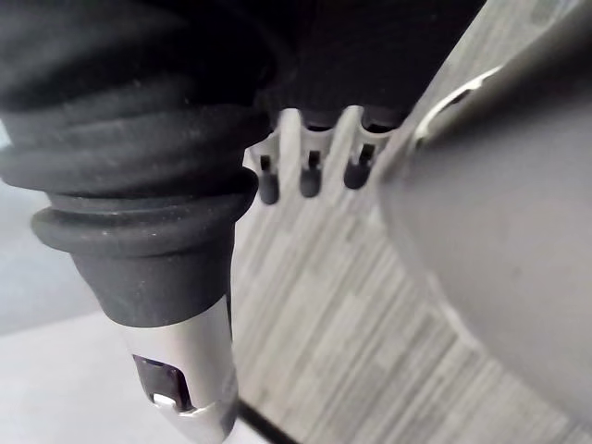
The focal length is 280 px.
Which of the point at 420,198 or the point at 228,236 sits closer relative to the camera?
the point at 228,236

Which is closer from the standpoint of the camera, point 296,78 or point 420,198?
point 296,78

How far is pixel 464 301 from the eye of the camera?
25.6 centimetres

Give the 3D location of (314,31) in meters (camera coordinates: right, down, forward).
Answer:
(0.005, -0.039, 0.053)

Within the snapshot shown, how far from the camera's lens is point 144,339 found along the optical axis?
0.066 metres

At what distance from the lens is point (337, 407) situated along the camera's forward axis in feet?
2.034

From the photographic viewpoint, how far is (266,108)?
62 mm

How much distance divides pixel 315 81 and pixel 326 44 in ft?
0.039

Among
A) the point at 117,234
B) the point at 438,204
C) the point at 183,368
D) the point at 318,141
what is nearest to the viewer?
the point at 117,234

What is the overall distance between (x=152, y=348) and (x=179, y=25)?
65 mm

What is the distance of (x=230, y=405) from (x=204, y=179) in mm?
76

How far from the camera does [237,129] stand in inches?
1.96

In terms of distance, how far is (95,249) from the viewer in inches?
2.03

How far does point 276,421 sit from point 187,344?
791mm

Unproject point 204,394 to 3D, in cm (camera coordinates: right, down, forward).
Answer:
(-2.3, 4.5, 7.9)

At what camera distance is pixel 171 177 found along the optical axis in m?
0.047

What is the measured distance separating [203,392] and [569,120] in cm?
20.5

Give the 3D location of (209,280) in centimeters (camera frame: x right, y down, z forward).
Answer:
(-1.8, 1.1, 6.3)

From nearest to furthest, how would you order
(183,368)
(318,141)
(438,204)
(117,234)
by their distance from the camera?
(117,234) < (183,368) < (318,141) < (438,204)

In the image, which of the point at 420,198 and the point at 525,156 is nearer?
the point at 525,156

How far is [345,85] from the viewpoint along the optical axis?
73mm

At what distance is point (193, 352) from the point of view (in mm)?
70
